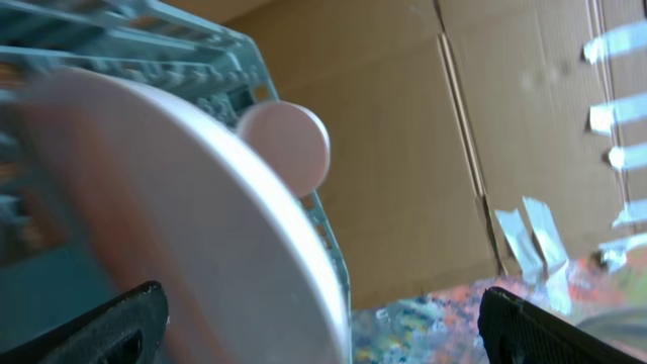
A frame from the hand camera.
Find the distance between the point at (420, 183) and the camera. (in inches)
~31.0 inches

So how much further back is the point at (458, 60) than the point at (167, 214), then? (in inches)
~23.5 inches

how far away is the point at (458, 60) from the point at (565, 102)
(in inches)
~10.0 inches

